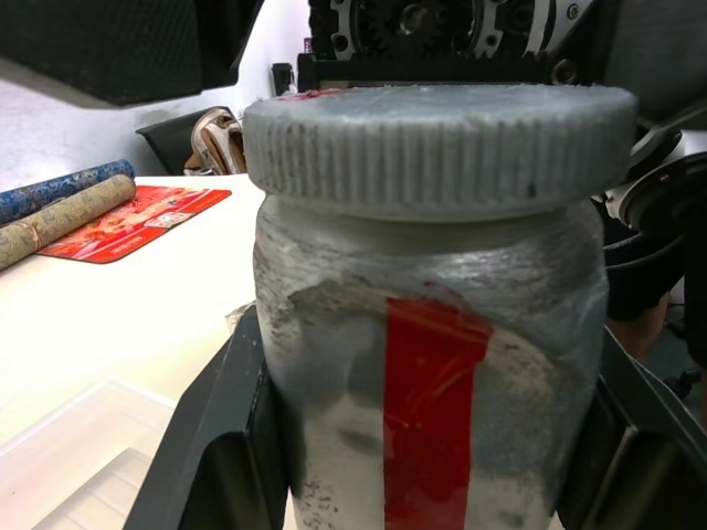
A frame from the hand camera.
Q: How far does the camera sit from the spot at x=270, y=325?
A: 6.1 cm, roughly.
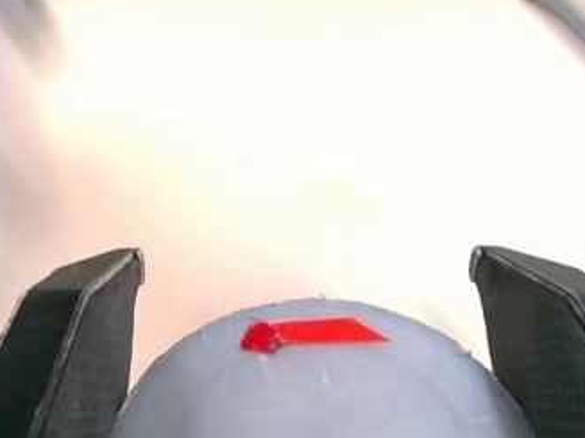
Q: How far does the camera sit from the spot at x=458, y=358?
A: 8.4 cm, roughly.
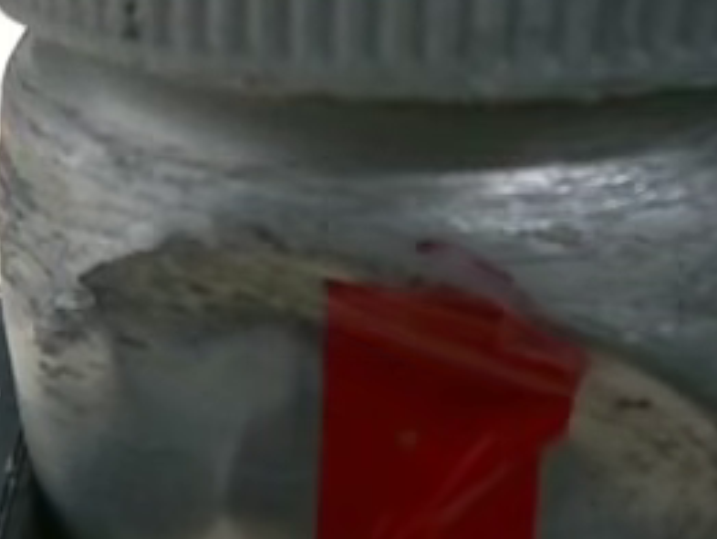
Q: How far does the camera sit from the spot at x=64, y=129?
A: 5.6 cm, roughly.
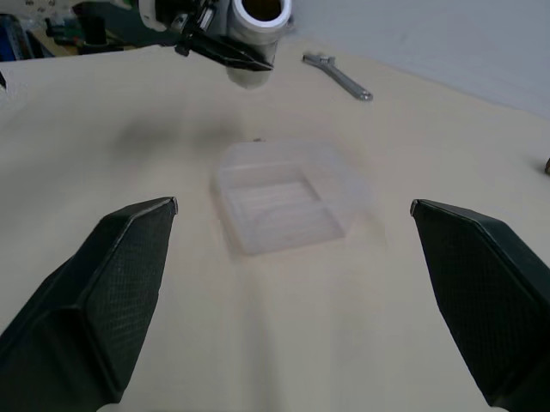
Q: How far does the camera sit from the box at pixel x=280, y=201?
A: 33.3 cm, roughly.
